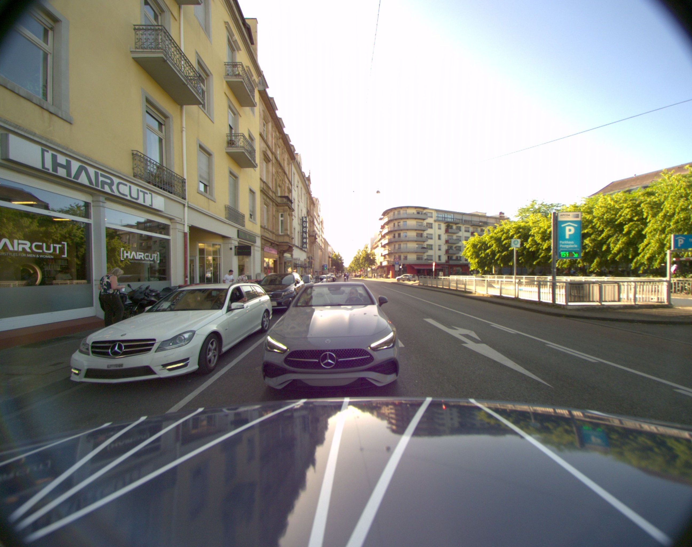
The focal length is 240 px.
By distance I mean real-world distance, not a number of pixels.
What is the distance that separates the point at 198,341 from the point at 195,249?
38.0 feet

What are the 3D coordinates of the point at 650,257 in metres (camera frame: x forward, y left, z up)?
(15.93, -19.87, 1.25)

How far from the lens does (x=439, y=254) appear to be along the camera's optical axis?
64847 mm

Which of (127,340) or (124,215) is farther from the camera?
(124,215)

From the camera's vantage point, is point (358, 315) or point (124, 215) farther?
point (124, 215)

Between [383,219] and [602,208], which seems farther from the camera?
[383,219]

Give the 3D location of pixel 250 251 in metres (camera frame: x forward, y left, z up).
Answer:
(14.69, 5.86, 1.46)

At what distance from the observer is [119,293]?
627 centimetres

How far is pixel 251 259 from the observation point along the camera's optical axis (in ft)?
59.0

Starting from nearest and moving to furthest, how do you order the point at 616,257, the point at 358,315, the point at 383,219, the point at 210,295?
the point at 358,315
the point at 210,295
the point at 616,257
the point at 383,219

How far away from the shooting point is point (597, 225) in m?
18.5

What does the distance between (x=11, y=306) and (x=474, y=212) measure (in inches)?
3503

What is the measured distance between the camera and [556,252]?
1023 centimetres

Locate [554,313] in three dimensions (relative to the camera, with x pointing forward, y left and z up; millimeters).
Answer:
(9389, -8007, -1444)

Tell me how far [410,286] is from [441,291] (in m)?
8.90

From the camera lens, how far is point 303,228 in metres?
38.0

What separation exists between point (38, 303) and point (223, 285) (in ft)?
22.3

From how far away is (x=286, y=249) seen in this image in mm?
23814

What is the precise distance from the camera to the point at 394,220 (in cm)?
6270

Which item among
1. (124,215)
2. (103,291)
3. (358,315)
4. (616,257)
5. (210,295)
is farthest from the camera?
(616,257)

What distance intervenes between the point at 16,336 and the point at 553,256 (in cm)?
1662

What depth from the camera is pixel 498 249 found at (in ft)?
96.3

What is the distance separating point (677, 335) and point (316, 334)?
31.8 feet
